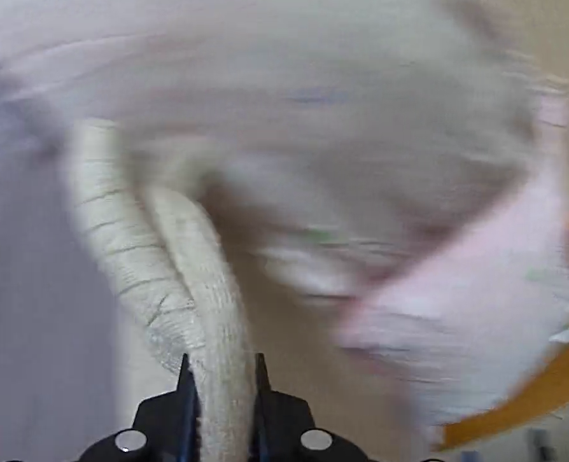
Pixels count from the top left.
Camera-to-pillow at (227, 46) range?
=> Approximately 19.6 cm
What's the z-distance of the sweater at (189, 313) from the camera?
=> Approximately 11.0 cm
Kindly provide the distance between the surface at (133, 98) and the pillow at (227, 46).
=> Approximately 6.1 cm
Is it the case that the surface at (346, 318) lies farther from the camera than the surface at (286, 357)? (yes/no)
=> Yes
